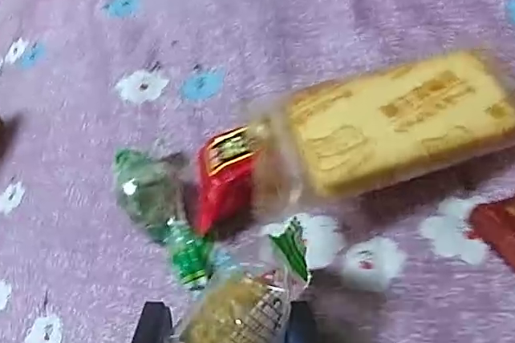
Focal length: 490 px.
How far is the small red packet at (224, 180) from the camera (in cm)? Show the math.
True span ≈ 2.9 cm
Edge pixels: (224, 220), (226, 130)
Span in the image = √((226 - 224)² + (220 - 130)²) = 90 px
Distance from the camera = focal length × true span / span in the image = 490 × 2.9 / 90 = 15.8 cm
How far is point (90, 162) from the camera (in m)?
0.218
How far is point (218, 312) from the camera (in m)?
0.116
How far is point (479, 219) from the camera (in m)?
0.122
